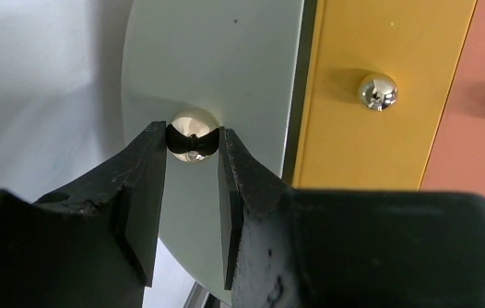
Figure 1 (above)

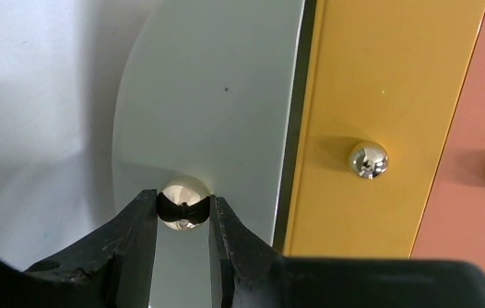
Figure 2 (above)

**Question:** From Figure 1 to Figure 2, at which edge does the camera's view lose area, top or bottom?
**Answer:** bottom

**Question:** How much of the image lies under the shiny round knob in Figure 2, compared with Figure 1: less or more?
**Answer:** less

